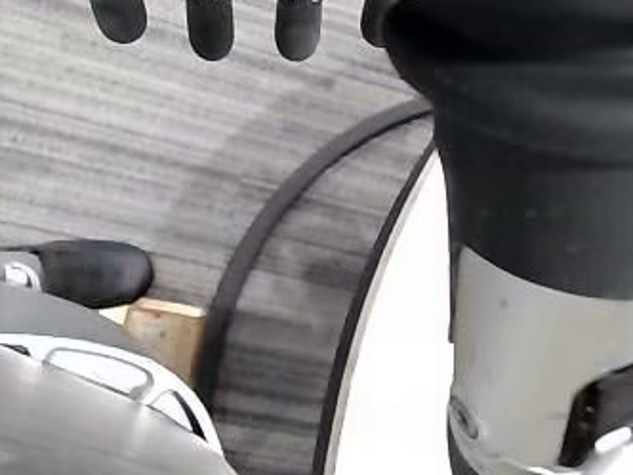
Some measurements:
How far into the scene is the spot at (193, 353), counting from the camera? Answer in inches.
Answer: 23.3
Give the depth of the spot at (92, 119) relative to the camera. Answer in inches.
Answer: 22.5
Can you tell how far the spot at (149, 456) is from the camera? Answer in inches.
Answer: 6.0
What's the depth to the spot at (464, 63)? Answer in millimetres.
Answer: 60
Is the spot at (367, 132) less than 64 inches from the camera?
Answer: yes
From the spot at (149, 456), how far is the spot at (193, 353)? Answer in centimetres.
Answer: 45.0
